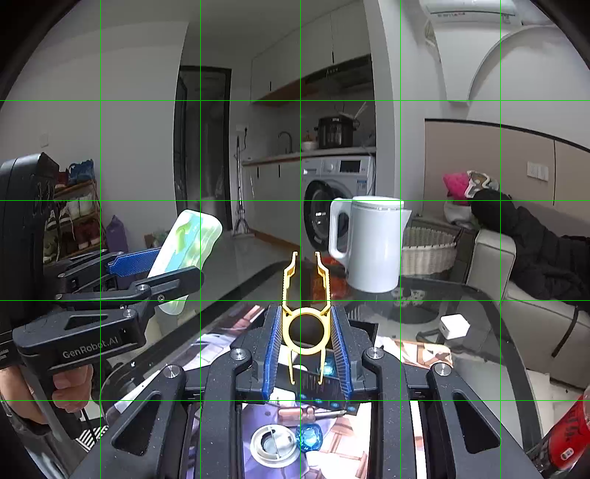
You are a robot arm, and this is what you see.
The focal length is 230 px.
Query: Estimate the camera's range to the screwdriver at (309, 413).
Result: approximately 22.1 cm
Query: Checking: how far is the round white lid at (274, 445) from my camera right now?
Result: approximately 18.6 cm
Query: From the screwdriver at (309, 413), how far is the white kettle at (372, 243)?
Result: approximately 40.0 cm
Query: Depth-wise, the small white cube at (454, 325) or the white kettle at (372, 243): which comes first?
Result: the small white cube
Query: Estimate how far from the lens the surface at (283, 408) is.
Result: approximately 22.9 cm
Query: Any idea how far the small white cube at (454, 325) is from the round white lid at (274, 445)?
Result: approximately 37.9 cm
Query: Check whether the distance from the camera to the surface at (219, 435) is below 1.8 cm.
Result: no
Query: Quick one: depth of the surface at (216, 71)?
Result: approximately 192.5 cm
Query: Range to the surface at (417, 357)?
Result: approximately 32.3 cm
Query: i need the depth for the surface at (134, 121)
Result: approximately 115.1 cm
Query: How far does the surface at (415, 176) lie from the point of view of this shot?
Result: approximately 135.5 cm
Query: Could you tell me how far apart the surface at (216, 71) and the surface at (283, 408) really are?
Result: approximately 316.3 cm
